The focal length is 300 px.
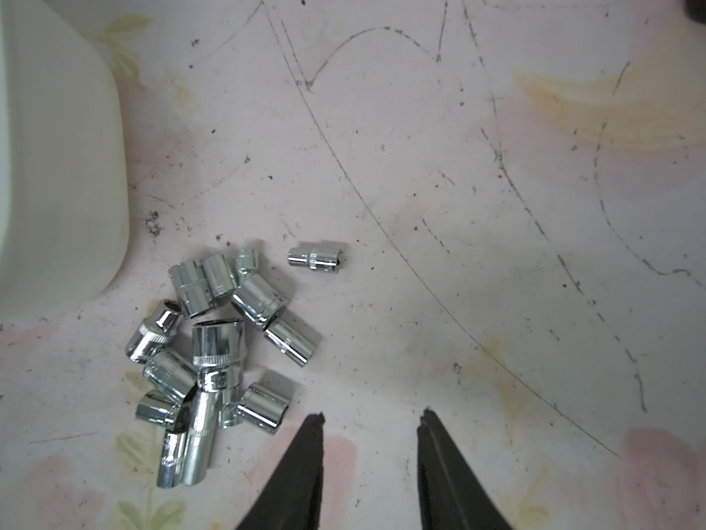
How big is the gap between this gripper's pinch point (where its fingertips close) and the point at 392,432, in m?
0.066

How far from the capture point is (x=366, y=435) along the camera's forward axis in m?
0.154

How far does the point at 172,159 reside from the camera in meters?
0.172

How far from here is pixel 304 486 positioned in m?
0.070

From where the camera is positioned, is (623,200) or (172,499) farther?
(172,499)

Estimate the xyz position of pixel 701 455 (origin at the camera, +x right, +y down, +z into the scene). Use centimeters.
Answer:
(16.7, 8.5, 13.5)

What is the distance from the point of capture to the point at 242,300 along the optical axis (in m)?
0.147

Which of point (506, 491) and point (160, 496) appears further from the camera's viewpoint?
point (160, 496)

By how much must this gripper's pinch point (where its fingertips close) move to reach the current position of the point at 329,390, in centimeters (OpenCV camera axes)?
(-1.7, 1.2, 6.1)

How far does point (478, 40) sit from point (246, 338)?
0.195 meters

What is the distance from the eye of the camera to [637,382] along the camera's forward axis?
5.49 inches

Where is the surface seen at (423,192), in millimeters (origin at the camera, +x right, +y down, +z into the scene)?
(38, -36, 155)

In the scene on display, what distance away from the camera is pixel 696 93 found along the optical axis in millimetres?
141

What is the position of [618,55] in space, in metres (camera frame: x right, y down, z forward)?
(0.140, -0.102, 0.147)

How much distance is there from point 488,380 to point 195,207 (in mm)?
179

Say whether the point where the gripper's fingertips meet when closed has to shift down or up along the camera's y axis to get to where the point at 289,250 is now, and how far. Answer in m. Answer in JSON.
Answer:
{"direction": "up", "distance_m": 0.057}

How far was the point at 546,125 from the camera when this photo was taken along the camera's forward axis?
0.490ft

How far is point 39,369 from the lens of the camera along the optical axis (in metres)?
0.176

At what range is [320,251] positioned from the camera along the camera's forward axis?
15.2 cm

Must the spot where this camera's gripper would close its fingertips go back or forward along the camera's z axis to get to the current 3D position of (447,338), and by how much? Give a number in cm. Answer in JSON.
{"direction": "forward", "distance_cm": 5.5}

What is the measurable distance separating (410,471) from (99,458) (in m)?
0.168

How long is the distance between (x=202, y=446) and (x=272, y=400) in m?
0.044

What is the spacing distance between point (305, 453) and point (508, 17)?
0.686 feet

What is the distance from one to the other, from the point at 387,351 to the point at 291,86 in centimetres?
14.5
